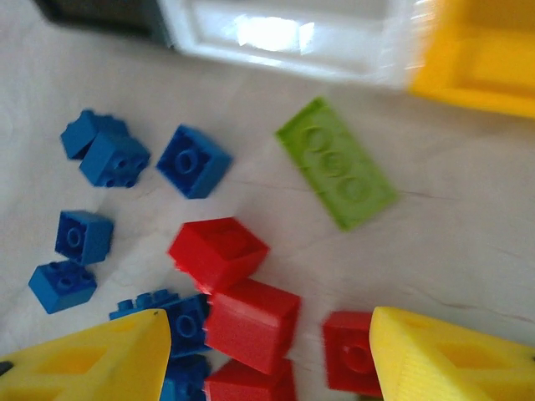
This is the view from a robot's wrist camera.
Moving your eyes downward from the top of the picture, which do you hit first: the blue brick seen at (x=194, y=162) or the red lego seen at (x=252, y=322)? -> the blue brick
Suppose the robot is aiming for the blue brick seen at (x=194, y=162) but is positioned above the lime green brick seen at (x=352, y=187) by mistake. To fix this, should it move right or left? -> left
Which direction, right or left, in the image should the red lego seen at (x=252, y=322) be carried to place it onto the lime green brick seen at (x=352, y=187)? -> right
